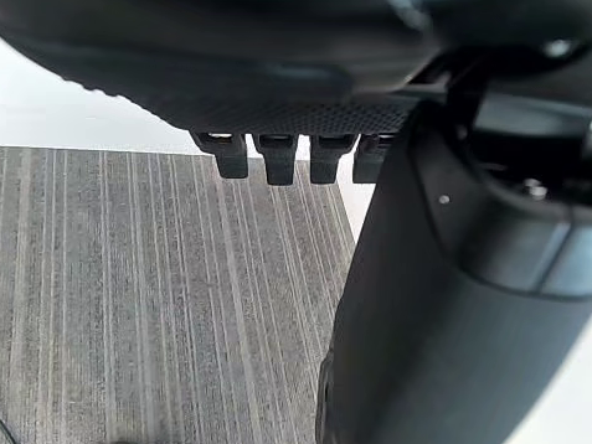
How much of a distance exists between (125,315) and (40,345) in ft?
0.391

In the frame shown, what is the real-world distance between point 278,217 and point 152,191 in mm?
256

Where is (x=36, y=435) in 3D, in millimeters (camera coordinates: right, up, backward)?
(-358, -296, -514)

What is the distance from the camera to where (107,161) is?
70.9cm

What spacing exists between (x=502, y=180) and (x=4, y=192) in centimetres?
77.2

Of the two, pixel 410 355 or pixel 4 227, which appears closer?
pixel 410 355

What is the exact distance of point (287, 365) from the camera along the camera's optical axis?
668 mm

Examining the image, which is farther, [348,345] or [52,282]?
[52,282]

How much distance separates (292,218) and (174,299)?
295 millimetres

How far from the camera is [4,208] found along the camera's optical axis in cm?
61.4

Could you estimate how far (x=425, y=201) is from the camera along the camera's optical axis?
0.166 feet

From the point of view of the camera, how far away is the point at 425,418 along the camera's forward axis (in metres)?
0.061

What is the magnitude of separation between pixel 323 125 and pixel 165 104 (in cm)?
3.2

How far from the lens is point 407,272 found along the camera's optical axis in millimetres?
55

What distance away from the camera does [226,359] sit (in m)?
0.633

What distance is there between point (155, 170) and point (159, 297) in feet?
0.840

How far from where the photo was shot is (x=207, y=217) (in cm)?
72.9

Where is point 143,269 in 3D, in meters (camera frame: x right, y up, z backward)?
(-0.263, -0.082, -0.642)

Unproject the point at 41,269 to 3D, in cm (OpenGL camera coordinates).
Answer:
(-40.3, -7.6, -59.3)

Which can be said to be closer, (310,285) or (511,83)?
(511,83)

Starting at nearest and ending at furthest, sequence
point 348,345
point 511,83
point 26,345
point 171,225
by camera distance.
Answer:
point 511,83, point 348,345, point 26,345, point 171,225

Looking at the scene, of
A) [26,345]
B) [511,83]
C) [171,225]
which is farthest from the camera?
[171,225]

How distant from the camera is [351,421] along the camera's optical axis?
0.237 feet
